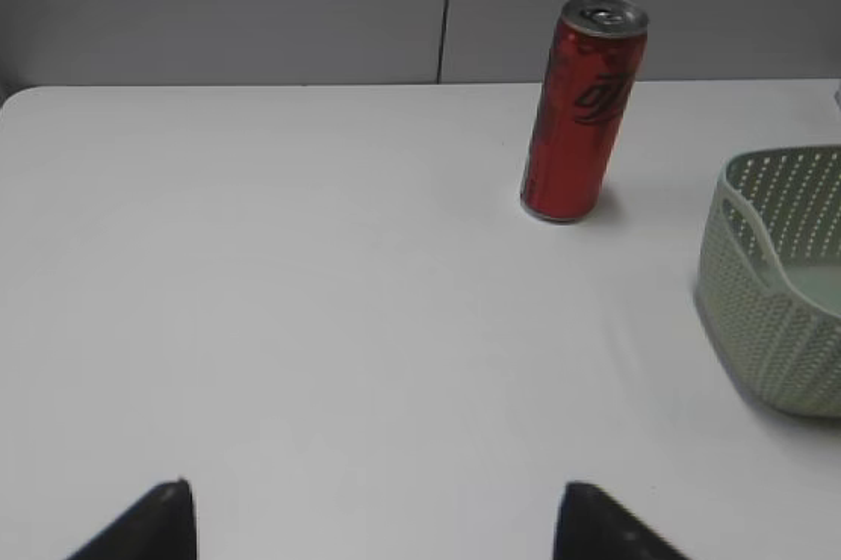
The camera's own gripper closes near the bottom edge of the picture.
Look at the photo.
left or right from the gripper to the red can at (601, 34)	right
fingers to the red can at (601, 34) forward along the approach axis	40.3 cm
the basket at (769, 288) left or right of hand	right
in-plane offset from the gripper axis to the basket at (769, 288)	21.5 cm to the right and 4.6 cm down
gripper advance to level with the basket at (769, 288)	28.3 cm
